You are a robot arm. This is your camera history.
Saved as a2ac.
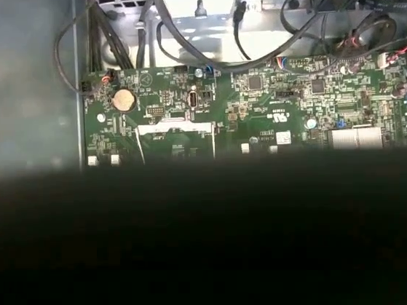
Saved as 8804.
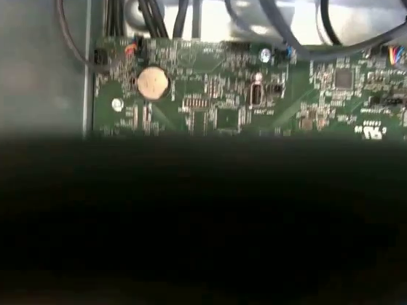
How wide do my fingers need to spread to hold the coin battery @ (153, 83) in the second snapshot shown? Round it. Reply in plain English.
To grasp the coin battery @ (153, 83) in the second snapshot shown, the gripper must open about 2 cm.
